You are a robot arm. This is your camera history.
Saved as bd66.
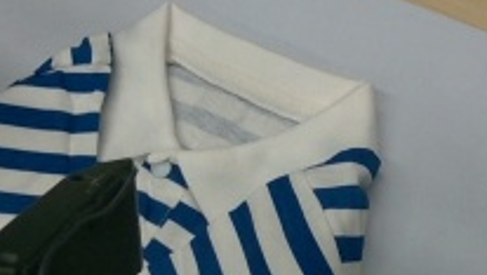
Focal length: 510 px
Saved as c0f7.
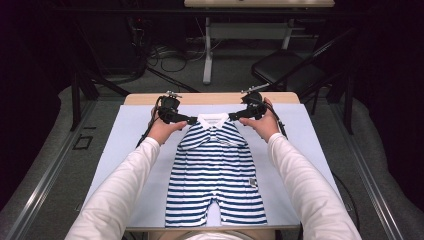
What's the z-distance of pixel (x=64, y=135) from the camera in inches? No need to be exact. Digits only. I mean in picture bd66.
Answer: 9
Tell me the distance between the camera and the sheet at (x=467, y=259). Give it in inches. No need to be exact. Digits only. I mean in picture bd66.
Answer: 7
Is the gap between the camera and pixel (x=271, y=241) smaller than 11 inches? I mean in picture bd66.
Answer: yes
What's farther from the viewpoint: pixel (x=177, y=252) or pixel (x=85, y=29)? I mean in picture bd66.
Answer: pixel (x=85, y=29)
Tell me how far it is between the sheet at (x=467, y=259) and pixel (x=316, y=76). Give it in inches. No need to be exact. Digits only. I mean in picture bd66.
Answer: 4
